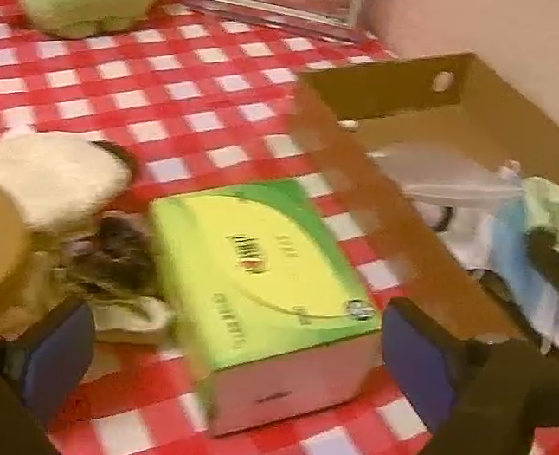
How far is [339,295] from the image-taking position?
35.0 centimetres

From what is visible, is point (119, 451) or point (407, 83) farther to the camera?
point (407, 83)

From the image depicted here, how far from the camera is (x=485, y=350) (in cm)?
10.4

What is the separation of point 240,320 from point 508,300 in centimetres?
19.7

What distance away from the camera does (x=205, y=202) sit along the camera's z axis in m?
0.39

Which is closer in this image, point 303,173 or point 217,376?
point 217,376

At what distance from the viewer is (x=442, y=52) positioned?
2.232 feet

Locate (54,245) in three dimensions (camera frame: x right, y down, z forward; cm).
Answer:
(-13.8, 1.3, 38.2)

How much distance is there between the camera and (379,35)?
77.2cm

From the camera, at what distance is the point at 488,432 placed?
0.08m

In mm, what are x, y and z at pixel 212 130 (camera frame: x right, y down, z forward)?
(-60, -87, 575)

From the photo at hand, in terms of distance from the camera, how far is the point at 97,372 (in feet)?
1.25

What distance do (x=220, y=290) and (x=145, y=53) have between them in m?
0.40

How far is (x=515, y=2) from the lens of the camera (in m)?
0.57

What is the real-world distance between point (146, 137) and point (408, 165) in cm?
23.5

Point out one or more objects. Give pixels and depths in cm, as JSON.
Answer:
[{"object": "white fluffy cloth", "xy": [50, 176], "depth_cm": 42.7}]

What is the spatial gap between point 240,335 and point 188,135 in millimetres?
286

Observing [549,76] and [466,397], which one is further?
[549,76]
